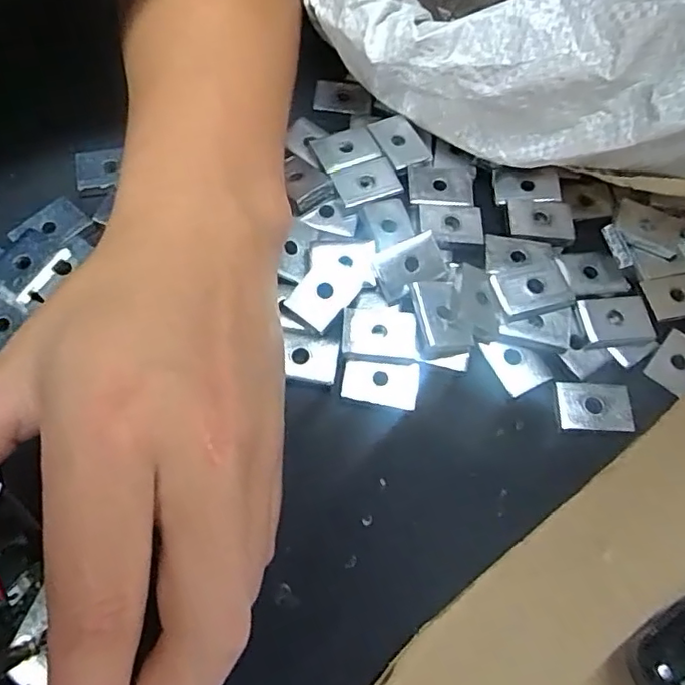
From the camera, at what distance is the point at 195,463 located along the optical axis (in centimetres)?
14.0

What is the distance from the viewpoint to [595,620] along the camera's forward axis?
189mm

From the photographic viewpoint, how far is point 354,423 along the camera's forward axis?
8.59 inches

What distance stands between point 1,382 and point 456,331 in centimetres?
15.1

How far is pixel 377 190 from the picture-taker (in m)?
0.252

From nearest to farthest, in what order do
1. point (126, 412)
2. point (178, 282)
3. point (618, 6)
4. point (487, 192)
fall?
1. point (126, 412)
2. point (178, 282)
3. point (618, 6)
4. point (487, 192)

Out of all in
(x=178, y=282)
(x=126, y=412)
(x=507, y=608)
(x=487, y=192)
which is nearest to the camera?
(x=126, y=412)

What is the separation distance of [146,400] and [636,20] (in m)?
0.206

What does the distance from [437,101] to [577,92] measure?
58 mm

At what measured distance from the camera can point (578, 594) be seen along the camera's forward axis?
191 millimetres

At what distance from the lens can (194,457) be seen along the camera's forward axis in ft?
0.459

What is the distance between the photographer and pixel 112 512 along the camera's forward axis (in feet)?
0.425

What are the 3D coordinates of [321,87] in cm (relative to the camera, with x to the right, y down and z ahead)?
(-1.0, -12.4, 28.3)

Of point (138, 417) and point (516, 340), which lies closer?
point (138, 417)

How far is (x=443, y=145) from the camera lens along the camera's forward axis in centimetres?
26.9

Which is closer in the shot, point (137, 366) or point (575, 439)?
point (137, 366)

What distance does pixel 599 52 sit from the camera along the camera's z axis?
0.213 meters

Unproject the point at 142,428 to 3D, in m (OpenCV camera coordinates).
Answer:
(-0.046, 0.020, 0.134)

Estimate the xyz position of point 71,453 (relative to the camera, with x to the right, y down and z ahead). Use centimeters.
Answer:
(-6.0, 2.5, 13.1)

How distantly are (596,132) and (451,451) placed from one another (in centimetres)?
13.6

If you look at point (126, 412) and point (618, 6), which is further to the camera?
point (618, 6)

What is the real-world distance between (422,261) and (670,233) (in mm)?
113
